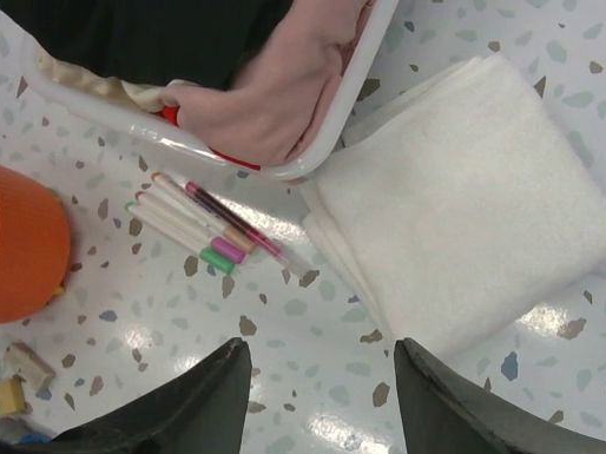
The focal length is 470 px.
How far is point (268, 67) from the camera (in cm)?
26.4
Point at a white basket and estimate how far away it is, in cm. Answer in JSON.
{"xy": [144, 126], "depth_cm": 32.3}
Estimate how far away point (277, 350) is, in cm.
39.9
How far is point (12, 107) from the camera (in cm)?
48.2
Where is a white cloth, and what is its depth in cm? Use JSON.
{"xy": [461, 211], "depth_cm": 34.1}
